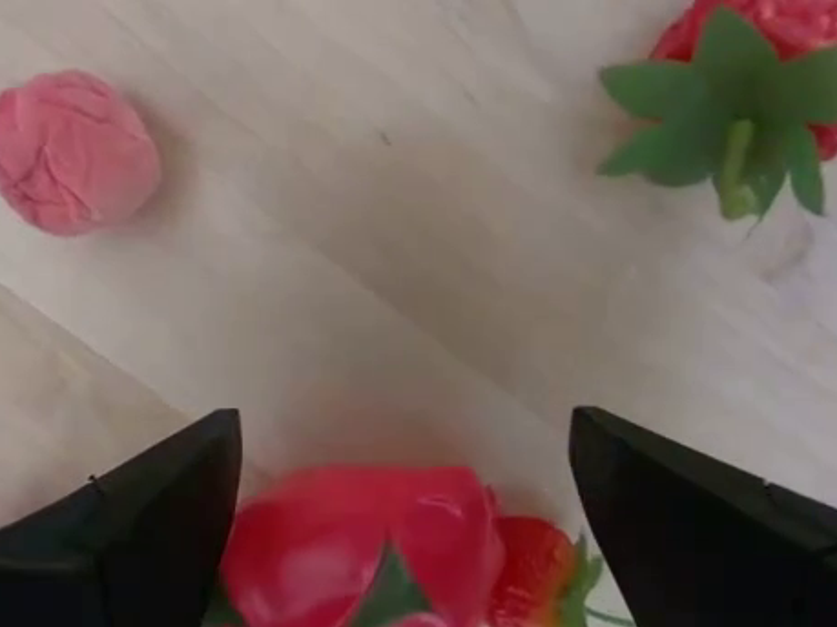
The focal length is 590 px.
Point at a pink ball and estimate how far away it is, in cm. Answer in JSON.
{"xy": [66, 150], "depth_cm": 9.5}
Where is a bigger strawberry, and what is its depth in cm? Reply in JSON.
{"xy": [757, 73], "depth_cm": 8.1}
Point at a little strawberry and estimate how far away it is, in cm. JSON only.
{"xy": [537, 575], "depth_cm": 11.6}
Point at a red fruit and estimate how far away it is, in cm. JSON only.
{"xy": [363, 558], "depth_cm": 8.7}
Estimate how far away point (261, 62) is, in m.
0.112
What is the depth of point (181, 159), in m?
0.118
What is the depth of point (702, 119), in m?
0.088
